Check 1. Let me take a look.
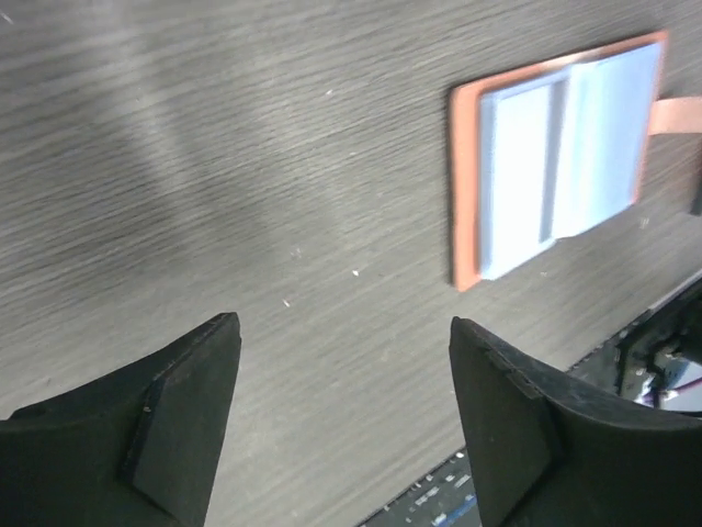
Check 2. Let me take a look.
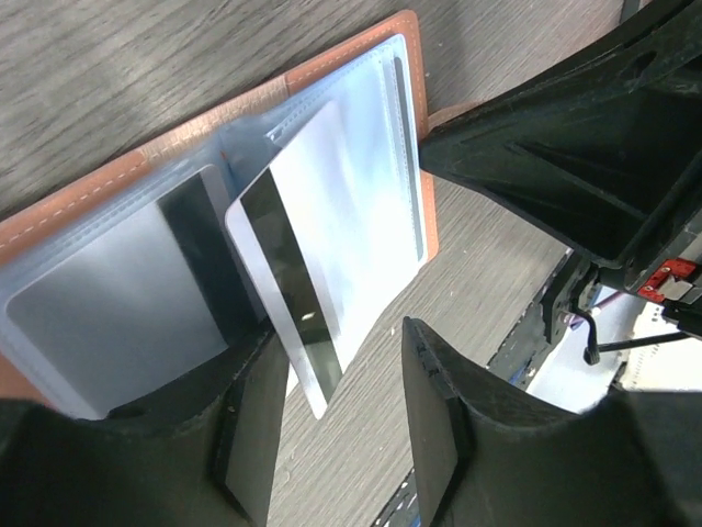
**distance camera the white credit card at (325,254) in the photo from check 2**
approx. 14.6 centimetres

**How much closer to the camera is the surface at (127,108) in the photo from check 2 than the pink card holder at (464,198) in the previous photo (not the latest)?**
12.3 centimetres

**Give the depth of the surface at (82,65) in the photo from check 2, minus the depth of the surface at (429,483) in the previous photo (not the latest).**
-22.6 centimetres

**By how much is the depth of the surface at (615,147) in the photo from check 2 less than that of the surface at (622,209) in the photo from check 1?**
15.8 centimetres

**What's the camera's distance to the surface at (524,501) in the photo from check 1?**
approx. 8.4 centimetres

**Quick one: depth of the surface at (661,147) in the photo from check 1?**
approx. 32.0 centimetres

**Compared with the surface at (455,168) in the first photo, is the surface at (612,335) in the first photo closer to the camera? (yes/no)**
no

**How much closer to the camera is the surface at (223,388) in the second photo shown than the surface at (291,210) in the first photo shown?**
10.0 centimetres

